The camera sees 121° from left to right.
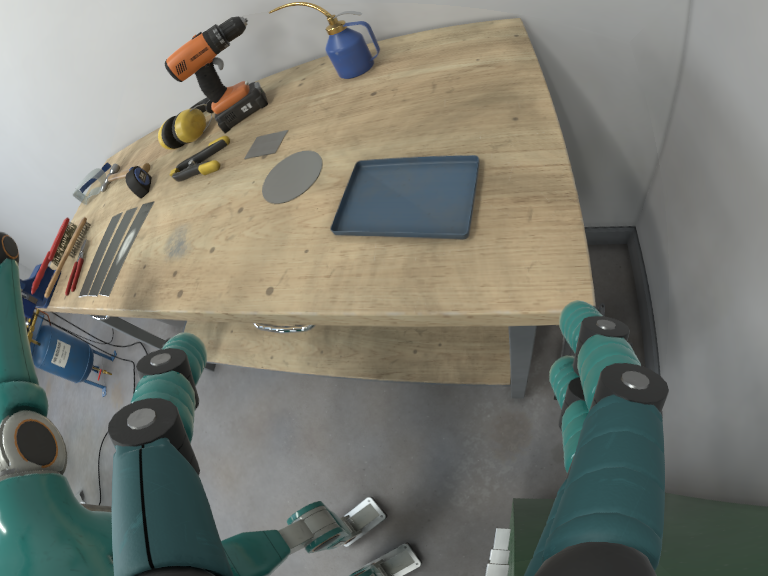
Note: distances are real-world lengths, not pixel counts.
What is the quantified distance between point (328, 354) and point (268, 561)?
0.661 m

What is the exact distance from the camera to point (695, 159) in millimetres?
590

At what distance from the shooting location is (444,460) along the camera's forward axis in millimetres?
1092

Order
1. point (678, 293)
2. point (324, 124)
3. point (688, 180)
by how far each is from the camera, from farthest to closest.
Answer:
1. point (678, 293)
2. point (688, 180)
3. point (324, 124)

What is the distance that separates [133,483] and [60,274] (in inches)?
47.41

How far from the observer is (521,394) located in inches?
40.51

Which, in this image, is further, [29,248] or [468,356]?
[29,248]

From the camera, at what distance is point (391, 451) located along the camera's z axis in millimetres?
1163

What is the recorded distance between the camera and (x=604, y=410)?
0.060 meters

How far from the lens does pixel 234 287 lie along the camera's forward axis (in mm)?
472

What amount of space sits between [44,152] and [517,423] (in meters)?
2.225

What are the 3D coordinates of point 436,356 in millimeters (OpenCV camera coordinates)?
(149, 194, 1011)

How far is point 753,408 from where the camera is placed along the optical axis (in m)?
0.383

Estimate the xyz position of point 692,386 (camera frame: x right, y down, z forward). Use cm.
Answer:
(76.7, 24.5, 65.0)

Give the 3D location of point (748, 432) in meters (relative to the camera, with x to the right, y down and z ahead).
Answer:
(0.667, 0.264, 0.384)

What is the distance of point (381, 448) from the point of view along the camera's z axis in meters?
1.179

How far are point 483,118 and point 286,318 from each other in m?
0.379

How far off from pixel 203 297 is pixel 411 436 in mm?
911

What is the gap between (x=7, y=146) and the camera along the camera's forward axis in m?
0.973

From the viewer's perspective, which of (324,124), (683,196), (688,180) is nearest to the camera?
(324,124)

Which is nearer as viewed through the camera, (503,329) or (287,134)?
(287,134)

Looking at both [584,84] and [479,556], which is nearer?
[584,84]

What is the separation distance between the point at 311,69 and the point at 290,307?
1.973 feet
